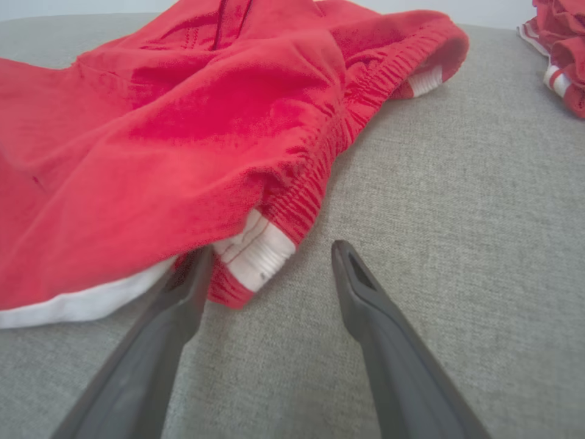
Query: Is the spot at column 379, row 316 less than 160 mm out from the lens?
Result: yes
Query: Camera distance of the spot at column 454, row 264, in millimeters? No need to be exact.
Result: 120 mm
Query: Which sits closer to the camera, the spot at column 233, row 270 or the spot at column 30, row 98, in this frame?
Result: the spot at column 233, row 270
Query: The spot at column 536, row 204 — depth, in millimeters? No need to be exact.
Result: 137 mm
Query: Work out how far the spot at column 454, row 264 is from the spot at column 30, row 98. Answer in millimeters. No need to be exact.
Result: 228 mm
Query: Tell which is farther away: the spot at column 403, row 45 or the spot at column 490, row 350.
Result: the spot at column 403, row 45
